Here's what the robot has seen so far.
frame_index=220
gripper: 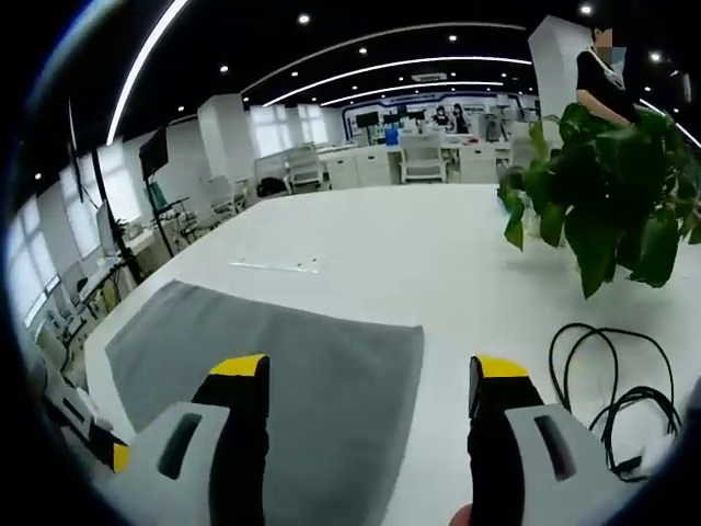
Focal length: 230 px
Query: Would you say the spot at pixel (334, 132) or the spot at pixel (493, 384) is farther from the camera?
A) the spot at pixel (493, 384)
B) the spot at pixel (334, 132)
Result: B
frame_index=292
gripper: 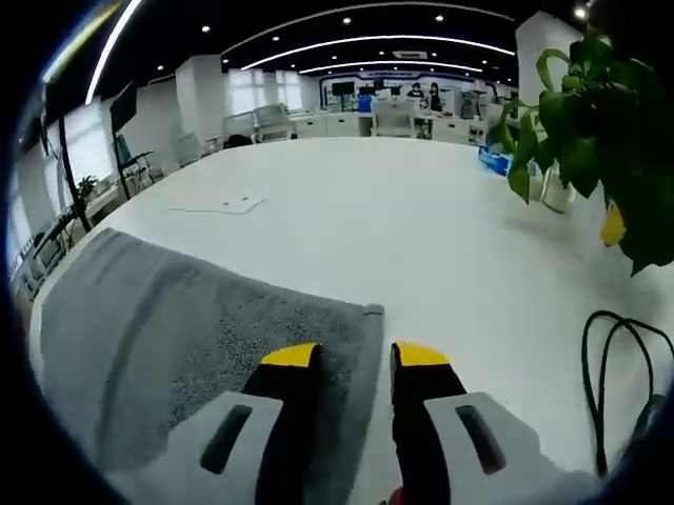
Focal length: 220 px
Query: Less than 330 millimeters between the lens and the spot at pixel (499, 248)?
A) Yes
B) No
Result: A
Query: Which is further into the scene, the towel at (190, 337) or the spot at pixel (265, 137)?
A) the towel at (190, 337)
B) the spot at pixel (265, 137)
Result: B
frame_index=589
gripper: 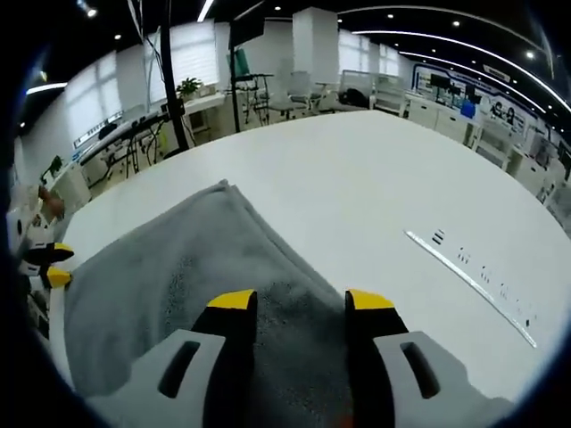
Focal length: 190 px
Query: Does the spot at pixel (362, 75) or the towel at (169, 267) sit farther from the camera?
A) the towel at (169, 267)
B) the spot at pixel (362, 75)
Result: B
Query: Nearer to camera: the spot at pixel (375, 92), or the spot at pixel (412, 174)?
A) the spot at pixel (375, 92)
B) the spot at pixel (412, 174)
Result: B
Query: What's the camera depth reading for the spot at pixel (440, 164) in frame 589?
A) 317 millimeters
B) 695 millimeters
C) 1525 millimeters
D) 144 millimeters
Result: A
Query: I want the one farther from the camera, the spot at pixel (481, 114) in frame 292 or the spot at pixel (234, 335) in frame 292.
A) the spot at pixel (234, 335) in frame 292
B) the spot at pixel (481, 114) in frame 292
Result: B
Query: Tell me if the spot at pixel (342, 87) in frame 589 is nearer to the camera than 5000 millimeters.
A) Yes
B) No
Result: A
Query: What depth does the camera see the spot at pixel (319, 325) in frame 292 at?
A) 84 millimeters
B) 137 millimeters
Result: B
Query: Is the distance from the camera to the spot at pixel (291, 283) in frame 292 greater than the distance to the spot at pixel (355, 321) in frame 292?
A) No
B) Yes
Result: B
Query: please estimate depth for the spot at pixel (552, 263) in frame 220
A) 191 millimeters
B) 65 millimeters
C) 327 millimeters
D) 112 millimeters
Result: C
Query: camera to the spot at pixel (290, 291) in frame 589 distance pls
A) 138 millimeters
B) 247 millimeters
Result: A
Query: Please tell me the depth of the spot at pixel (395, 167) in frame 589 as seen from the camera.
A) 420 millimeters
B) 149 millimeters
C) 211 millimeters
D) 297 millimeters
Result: D
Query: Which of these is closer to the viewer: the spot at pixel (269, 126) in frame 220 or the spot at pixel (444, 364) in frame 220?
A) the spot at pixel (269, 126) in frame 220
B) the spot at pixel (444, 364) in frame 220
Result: B
